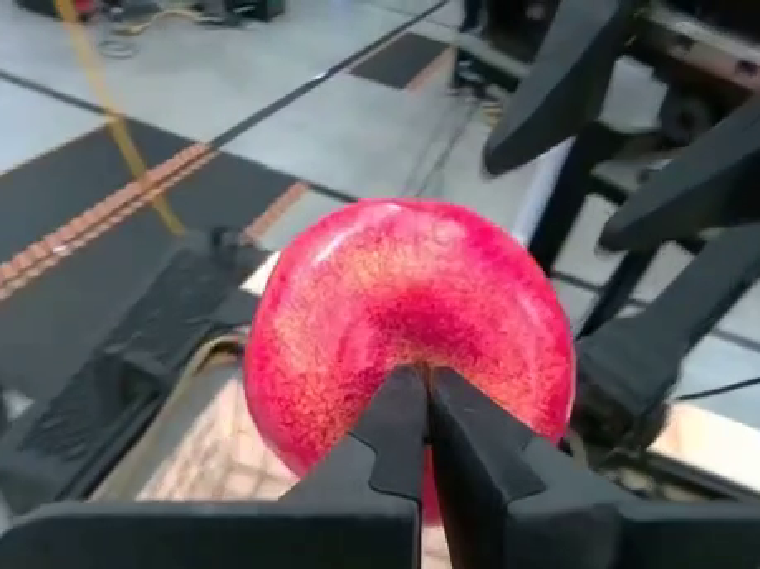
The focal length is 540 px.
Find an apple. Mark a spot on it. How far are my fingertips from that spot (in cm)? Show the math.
Where the fingertips would meet: pixel (425, 396), depth ~ 11.0 cm
Apple: pixel (409, 336), depth ~ 11.5 cm
Forward = object depth - fingertip depth = 11.5 - 11.0 = 0.5 cm
Right of the fingertips ~ -0.3 cm
Down from the fingertips ~ -1.2 cm
Distance = sqrt(forward**2 + right**2 + down**2) = sqrt(0.5**2 + (-0.3)**2 + (-1.2)**2) = 1.3 cm
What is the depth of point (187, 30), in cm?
366.1
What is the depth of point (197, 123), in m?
2.71
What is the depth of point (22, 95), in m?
2.61
